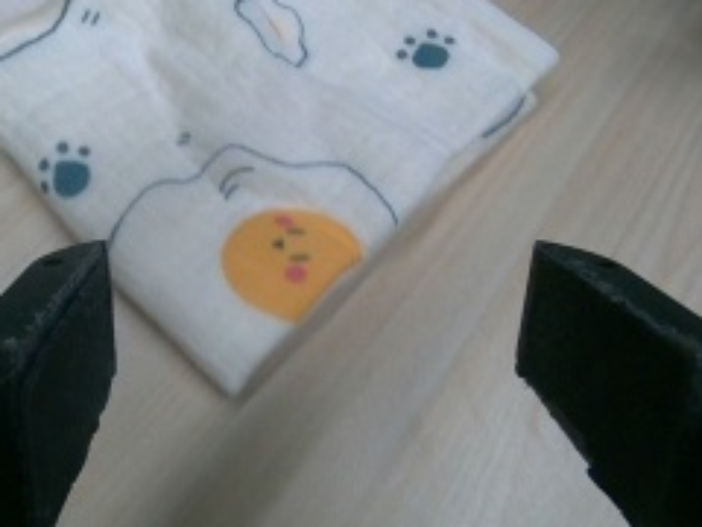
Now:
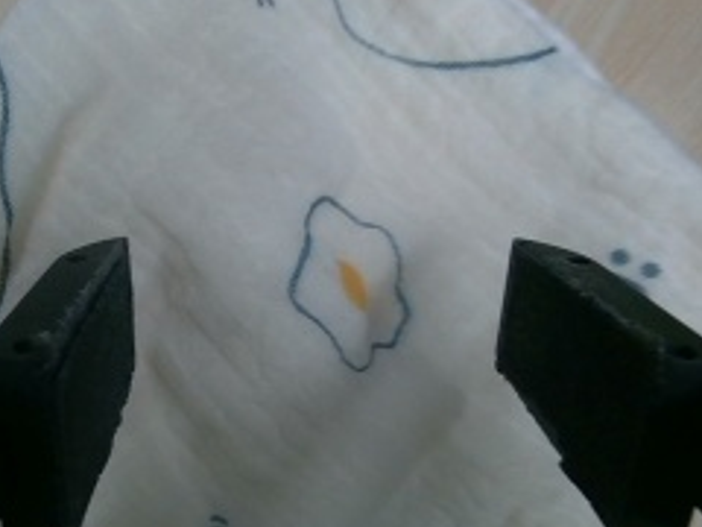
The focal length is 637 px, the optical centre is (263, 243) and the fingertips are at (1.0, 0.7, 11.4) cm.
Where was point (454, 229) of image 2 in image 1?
[337, 17]
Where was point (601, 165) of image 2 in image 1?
out of view
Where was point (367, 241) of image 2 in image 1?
[284, 15]
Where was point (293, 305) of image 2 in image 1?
[236, 12]
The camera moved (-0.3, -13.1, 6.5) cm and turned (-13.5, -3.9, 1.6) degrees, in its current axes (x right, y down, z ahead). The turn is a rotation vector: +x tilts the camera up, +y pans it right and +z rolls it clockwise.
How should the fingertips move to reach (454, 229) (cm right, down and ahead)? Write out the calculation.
Match in image 1: (337, 17)
Lens distortion: small
With the camera's turn undone = (337, 17) rotated by (13.5, 3.9, -1.6) degrees = (384, -178)
Parallax in y = -178 − 229 = -407 px
Pixels from centre = -178 − 243 = -421 px
Depth = (focal length × move down − pixels from centre × move ahead) ÷ parallax = (637 × (-13.1) − (-421) × 6.5) ÷ (-407) = (-8344.7 − (-2736.5)) ÷ (-407) = -5608.2 ÷ (-407) = 13.8 cm
Right of the camera = (x − centre x) × depth ÷ focal length = (454 − 263) × 13.8 ÷ 637 = 4.1 cm
Down from the camera = (y − centre y) × depth ÷ focal length = (229 − 243) × 13.8 ÷ 637 = -0.3 cm
Offset = (right, down, depth) − fingertips = (4.1, -0.3, 13.8) − (1.0, 0.7, 11.4) = (3.1, -1.0, 2.4) cm
Between the fingers? no
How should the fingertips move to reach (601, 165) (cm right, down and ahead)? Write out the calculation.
Match in image 1: out of view, so can't triangulate
Depth by eye ≈ 13.8 cm
Right of the camera = (x − centre x) × depth ÷ focal length = (601 − 263) × 13.8 ÷ 637 = 7.3 cm
Down from the camera = (y − centre y) × depth ÷ focal length = (165 − 243) × 13.8 ÷ 637 = -1.7 cm
Offset = (right, down, depth) − fingertips = (7.3, -1.7, 13.8) − (1.0, 0.7, 11.4) = (6.3, -2.4, 2.4) cm
Between the fingers? no
